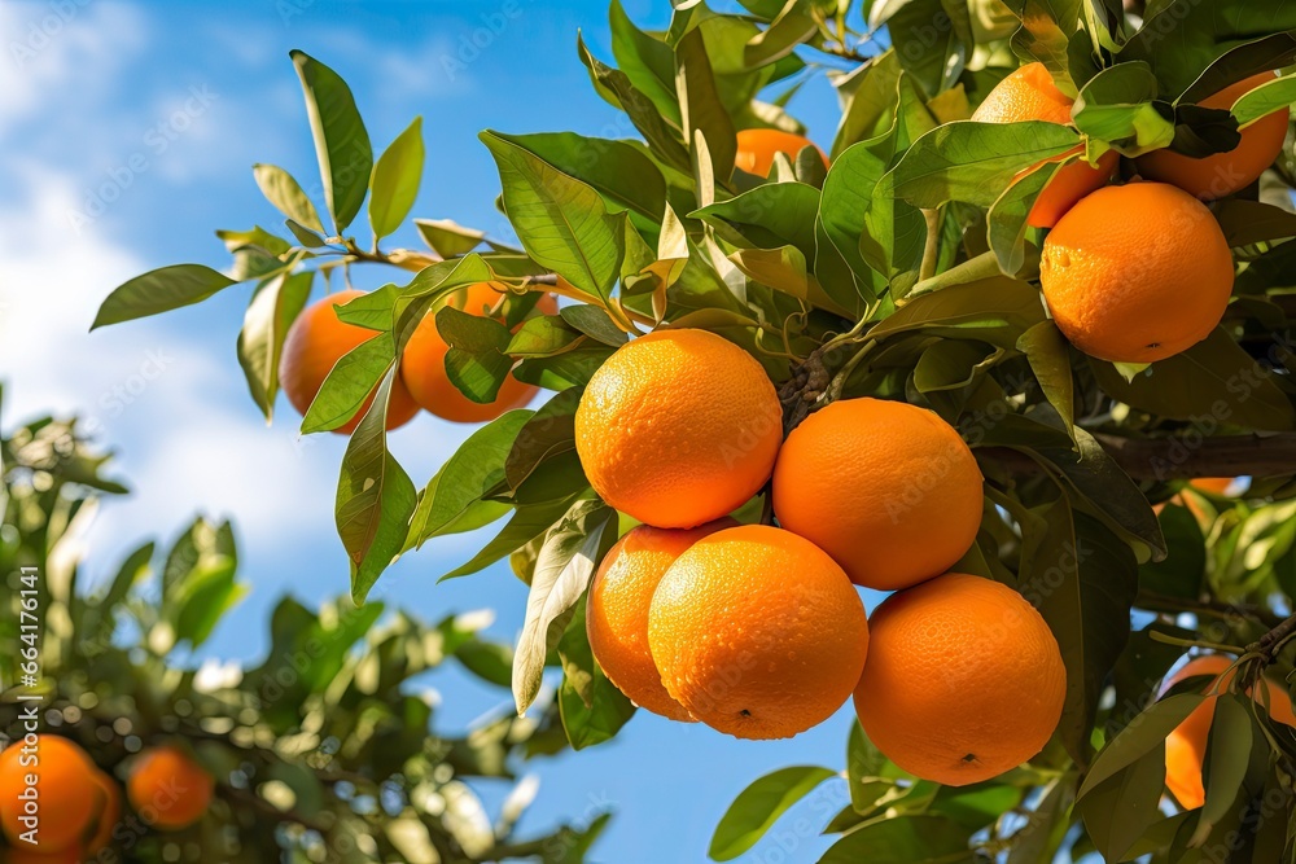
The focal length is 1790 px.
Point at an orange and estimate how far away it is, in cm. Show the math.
Position in the image: (757, 634)
Edge pixels: (664, 577), (850, 688)
Apparent span = sqrt((850 - 664)**2 + (688 - 577)**2) = 217 px
True span ~ 7.3 cm
Depth = focal length * true span / apparent span = 1790 * 7.3 / 217 = 60.2 cm
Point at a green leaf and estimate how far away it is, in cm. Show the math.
Position in the image: (1081, 608)
Edge pixels: (1065, 499), (1086, 761)
Apparent span = sqrt((1086 - 1065)**2 + (761 - 499)**2) = 263 px
True span ~ 10.5 cm
Depth = focal length * true span / apparent span = 1790 * 10.5 / 263 = 71.5 cm
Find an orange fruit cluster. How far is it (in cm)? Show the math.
Position in the image: (801, 574)
Edge pixels: (579, 407), (1042, 741)
Apparent span = sqrt((1042 - 579)**2 + (741 - 407)**2) = 571 px
True span ~ 19.8 cm
Depth = focal length * true span / apparent span = 1790 * 19.8 / 571 = 62.1 cm
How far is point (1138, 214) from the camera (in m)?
0.632
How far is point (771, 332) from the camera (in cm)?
69.7
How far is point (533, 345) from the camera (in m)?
0.688
